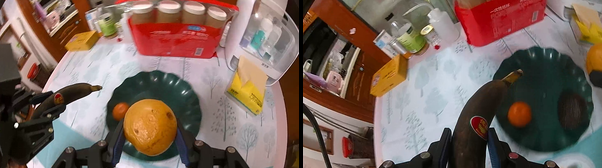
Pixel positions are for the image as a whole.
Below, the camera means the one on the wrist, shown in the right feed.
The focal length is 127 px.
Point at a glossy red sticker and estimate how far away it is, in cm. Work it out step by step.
Position in the image: (479, 127)
Edge pixels: (471, 117), (487, 132)
Size in pixels = √((487 − 471)² + (132 − 117)²) = 22 px
Physical size ≈ 2.0 cm
Distance = focal length × physical size ÷ size in pixels = 127 × 2.0 ÷ 22 = 11.5 cm
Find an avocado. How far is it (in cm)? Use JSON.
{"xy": [572, 112], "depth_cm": 16.4}
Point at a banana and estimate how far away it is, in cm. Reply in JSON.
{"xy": [474, 137], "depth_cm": 10.1}
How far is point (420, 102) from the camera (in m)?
0.350
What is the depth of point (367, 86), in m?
1.068
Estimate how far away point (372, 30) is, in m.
0.342
